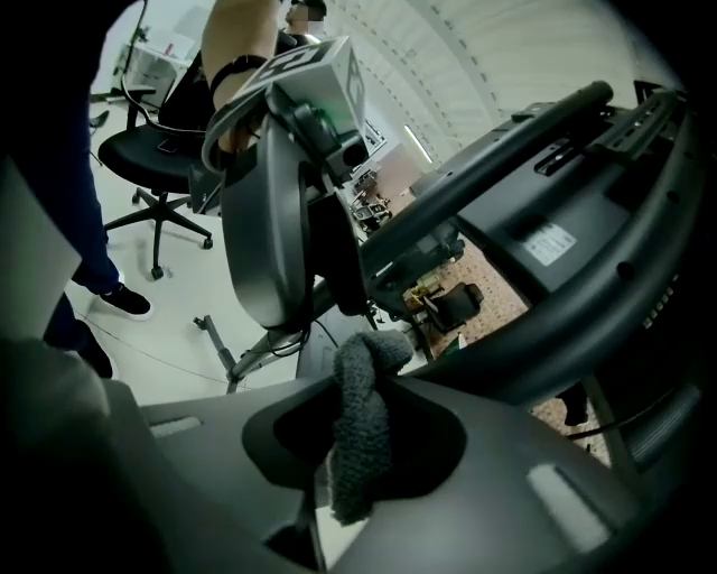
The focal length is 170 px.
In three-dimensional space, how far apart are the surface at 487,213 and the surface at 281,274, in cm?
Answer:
Approximately 32.5 centimetres.
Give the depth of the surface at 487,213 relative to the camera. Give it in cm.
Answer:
Approximately 23.3 centimetres.
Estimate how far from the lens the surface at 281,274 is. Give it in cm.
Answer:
Approximately 5.0 centimetres.
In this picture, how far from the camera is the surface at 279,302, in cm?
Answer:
Approximately 5.1 centimetres.
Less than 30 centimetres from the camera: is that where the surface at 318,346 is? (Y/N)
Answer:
N.
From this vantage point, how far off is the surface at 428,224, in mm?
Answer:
Approximately 213 millimetres.
